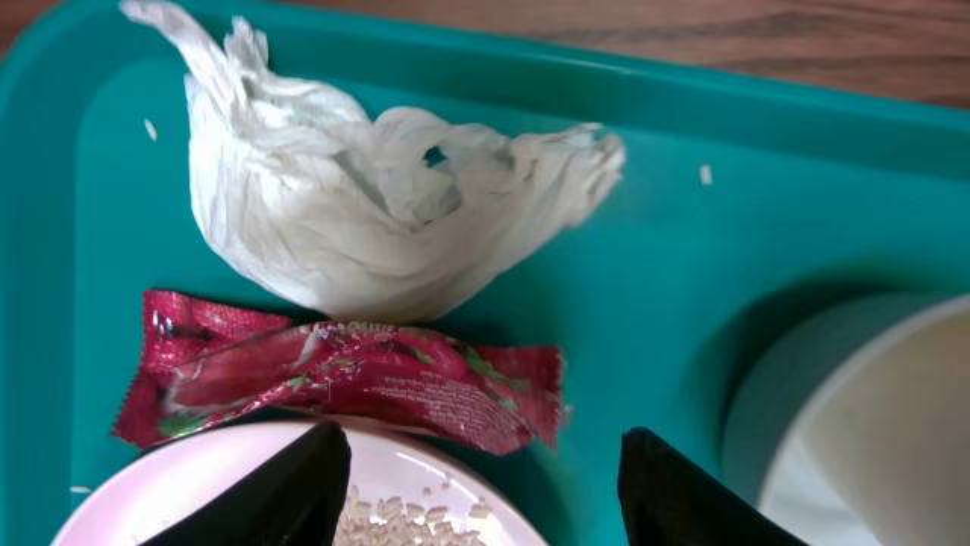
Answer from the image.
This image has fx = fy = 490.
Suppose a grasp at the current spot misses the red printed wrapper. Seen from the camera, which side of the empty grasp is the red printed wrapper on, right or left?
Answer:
left
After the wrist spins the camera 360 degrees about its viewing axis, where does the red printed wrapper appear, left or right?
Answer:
left
